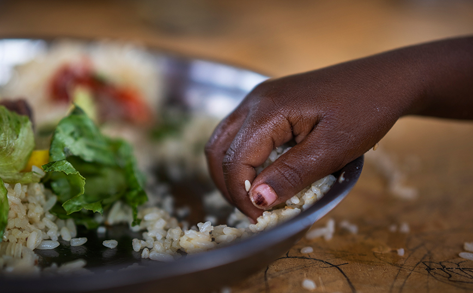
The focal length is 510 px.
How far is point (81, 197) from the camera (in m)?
0.233
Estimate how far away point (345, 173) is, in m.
0.219
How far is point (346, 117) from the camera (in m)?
0.214
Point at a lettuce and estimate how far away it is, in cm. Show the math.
Pixel: (91, 169)
Edges: (55, 129), (138, 223)
Apparent span = √((138 - 55)² + (223 - 129)²) = 125 px
True span ≈ 6.0 cm
Distance = focal length · true span / apparent span = 510 · 6.0 / 125 = 24.5 cm
